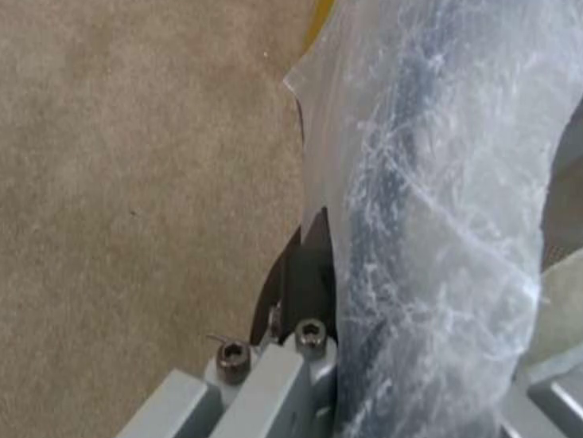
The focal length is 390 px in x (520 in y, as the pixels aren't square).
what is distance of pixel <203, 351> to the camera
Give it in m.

Depth: 0.406 metres.

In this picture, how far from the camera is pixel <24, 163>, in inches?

Maybe 17.3 inches.

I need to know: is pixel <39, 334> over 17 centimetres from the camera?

yes

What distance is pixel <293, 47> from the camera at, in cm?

Around 68.0 centimetres.

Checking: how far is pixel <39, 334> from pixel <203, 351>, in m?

Around 0.153 metres, point to point.

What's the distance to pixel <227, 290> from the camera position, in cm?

That's 44.5 centimetres.

